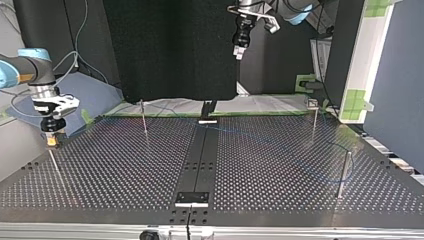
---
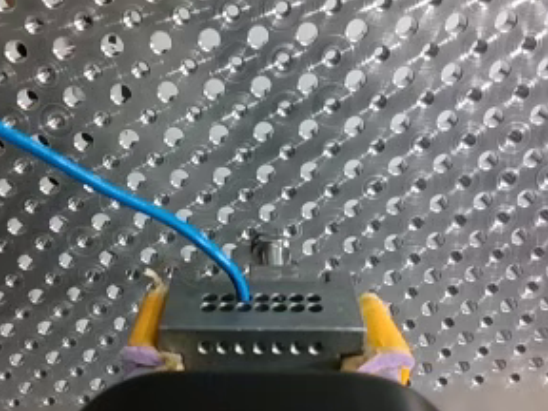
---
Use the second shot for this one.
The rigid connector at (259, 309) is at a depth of 14.9 cm.
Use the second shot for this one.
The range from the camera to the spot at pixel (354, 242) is 28.2 cm.
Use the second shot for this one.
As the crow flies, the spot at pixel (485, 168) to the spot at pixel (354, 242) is 6.8 cm.
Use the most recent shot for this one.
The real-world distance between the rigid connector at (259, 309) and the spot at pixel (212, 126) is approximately 12.3 cm.
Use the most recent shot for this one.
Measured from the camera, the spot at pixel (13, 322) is 29.3 cm away.
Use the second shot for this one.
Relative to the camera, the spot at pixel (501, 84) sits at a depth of 24.8 cm.
